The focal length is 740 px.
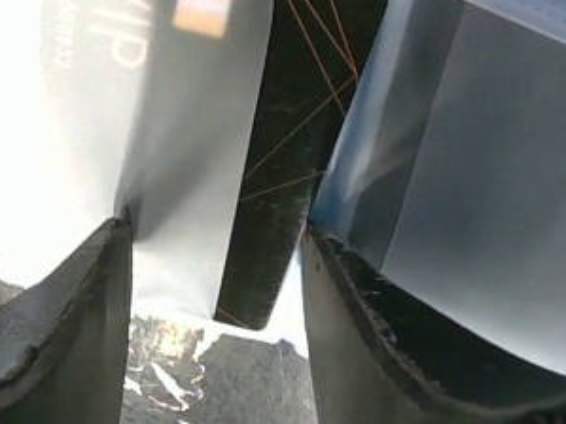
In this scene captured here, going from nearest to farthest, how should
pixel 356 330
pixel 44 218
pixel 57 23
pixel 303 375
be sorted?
pixel 356 330 < pixel 57 23 < pixel 44 218 < pixel 303 375

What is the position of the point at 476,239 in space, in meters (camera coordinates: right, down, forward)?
(0.032, 0.004, 0.127)

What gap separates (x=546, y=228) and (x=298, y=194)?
0.043 m

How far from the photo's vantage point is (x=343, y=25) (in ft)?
0.375

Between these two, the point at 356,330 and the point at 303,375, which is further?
the point at 303,375

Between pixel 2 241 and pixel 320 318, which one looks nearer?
pixel 320 318

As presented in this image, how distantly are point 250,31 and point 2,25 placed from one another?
4.4 cm

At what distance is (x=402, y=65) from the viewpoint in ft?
0.380

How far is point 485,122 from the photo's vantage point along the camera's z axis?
11.4 centimetres

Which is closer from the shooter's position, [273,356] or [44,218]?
[44,218]

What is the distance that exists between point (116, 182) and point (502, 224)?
7.1cm

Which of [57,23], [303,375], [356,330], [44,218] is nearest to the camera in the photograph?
[356,330]

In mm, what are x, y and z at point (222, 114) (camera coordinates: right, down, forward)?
(-11, -17, 129)

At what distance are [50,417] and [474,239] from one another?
7.6 centimetres

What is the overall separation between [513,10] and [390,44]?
0.019 meters

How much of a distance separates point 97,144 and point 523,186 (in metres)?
0.075

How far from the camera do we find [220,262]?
0.501 feet

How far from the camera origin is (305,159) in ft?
0.436

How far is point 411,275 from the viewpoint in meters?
0.138

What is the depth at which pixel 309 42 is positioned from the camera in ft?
0.384

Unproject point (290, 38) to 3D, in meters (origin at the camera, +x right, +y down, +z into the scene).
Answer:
(0.001, -0.028, 0.117)

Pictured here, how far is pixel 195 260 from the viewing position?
0.503 feet

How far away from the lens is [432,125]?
0.119m
